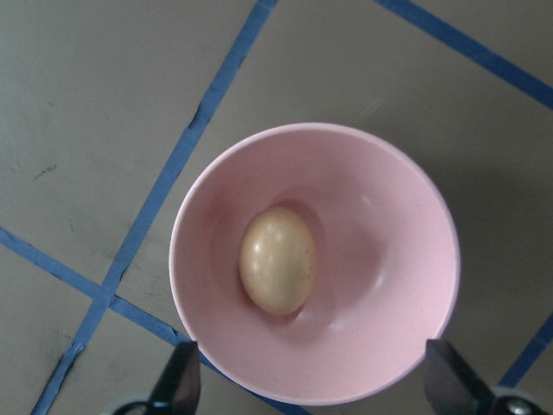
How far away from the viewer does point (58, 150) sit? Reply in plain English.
The camera is separated from point (58, 150) by 0.245 meters.

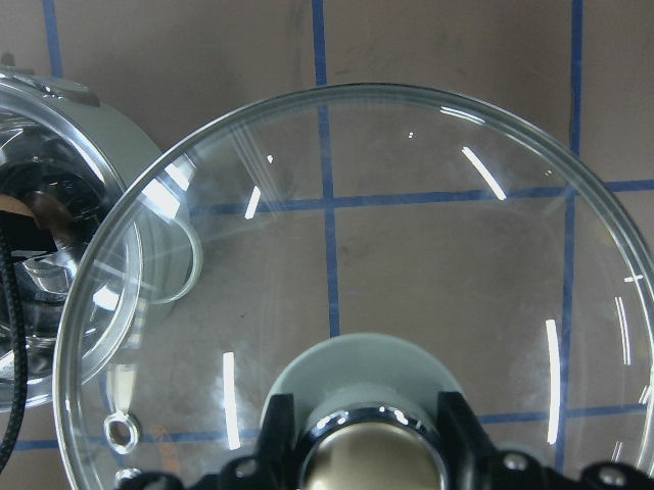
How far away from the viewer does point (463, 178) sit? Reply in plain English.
The camera is separated from point (463, 178) by 0.433 meters.

